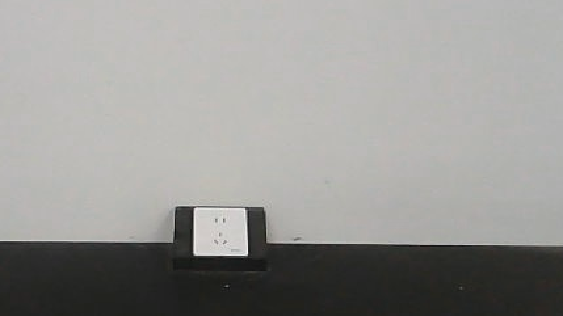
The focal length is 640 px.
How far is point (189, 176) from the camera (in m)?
1.04
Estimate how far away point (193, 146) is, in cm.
101.6
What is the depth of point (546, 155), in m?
1.01
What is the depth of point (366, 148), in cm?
100.6
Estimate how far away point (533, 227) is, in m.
1.07
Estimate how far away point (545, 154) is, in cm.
101.3
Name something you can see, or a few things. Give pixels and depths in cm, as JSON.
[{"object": "black socket mounting box", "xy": [257, 260], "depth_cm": 99.0}]
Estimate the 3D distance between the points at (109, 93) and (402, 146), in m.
0.47
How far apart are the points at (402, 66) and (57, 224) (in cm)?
60.5
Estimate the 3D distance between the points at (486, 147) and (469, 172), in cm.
4.7
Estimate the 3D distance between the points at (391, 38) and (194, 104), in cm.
30.8
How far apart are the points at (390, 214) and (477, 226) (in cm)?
15.5
